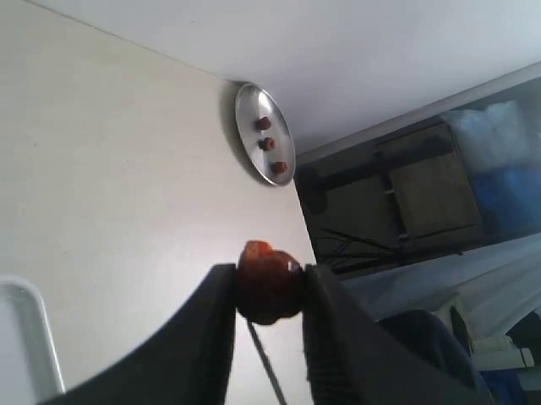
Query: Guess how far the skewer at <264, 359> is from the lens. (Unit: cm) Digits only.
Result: 60.3
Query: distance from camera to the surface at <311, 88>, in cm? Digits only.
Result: 92.2
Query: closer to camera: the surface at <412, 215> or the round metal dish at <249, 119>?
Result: round metal dish at <249, 119>
